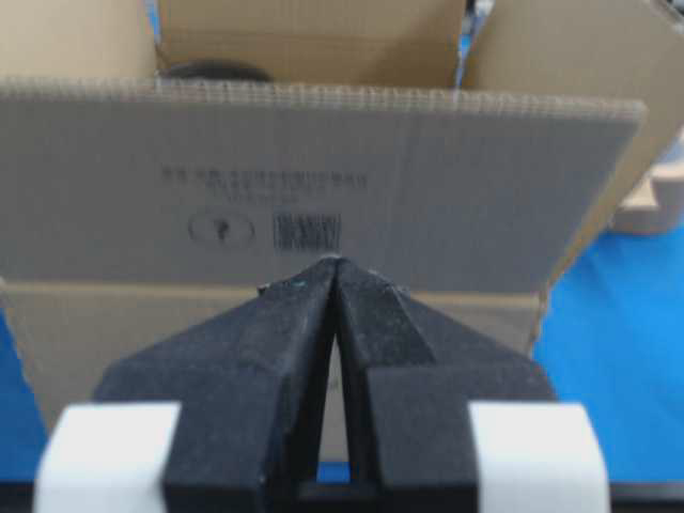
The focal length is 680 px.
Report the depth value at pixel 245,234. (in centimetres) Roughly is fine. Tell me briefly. The z-distance from the camera to pixel 245,234 is 20 cm.
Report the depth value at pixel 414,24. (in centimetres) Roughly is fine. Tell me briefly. The z-distance from the camera to pixel 414,24 is 45 cm.
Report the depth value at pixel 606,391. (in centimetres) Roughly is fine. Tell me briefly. The z-distance from the camera to pixel 606,391 is 37 cm.
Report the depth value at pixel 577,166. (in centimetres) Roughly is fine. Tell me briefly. The z-distance from the camera to pixel 577,166 is 19 cm.
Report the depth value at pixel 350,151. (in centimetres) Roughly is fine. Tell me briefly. The z-distance from the camera to pixel 350,151 is 18 cm.
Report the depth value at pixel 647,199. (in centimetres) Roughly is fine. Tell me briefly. The z-distance from the camera to pixel 647,199 is 43 cm.
